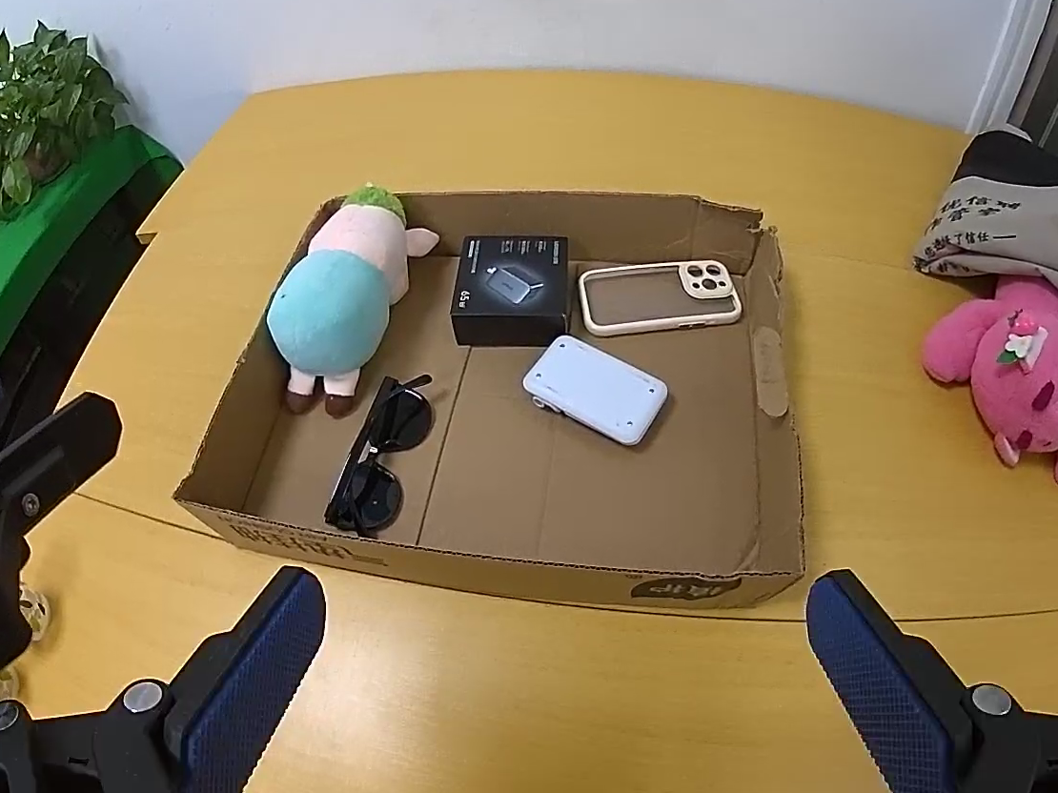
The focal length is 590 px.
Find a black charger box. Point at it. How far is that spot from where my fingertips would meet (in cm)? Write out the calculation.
Where the fingertips would meet: pixel (570, 562), depth ≈ 12.9 cm
Black charger box: pixel (513, 278), depth ≈ 51.2 cm
Forward = object depth - fingertip depth = 51.2 - 12.9 = 38.3 cm
Right of the fingertips ≈ -4.8 cm
Down from the fingertips ≈ -14.4 cm
Distance = sqrt(forward^2 + right^2 + down^2) = sqrt(38.3^2 + (-4.8)^2 + (-14.4)^2) = 41.2 cm
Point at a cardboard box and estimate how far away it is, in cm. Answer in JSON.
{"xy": [523, 502], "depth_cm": 44.7}
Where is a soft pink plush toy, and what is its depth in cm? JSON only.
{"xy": [1027, 352], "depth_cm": 38.5}
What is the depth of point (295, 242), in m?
0.629
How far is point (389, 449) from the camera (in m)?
0.471
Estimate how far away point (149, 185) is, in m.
1.041
